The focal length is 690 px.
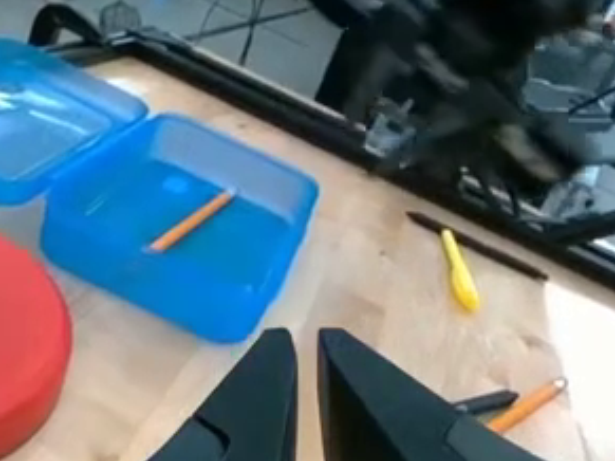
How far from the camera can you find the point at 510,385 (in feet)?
1.544

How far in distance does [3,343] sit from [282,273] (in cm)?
16.5

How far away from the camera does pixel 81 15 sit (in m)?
0.698

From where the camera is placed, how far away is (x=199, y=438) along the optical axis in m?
0.069

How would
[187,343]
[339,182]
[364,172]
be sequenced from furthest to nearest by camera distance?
[364,172] > [339,182] > [187,343]

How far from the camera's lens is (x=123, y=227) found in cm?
42.4

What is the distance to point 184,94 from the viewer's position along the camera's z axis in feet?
2.389

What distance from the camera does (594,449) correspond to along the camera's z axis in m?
0.447

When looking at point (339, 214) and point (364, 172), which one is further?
point (364, 172)

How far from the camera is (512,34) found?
0.366m

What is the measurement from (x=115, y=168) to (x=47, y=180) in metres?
0.077

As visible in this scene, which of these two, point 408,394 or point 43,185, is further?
point 43,185

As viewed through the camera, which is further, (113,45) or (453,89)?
(113,45)

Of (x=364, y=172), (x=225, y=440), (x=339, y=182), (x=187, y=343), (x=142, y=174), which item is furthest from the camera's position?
(x=364, y=172)

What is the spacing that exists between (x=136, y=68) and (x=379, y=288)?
39.1 centimetres

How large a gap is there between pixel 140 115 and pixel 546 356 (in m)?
0.359

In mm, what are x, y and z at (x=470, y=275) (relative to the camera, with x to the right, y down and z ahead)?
(138, 39, 609)

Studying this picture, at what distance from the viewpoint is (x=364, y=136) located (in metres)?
0.785

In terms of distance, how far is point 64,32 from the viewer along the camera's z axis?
70.5 cm

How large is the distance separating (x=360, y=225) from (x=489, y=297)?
4.79 inches

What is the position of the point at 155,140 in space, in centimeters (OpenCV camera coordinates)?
(-11.8, -6.9, 51.8)

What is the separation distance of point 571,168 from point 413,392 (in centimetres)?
32.1

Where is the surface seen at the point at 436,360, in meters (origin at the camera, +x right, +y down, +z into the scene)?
(0.082, 0.084, 0.455)
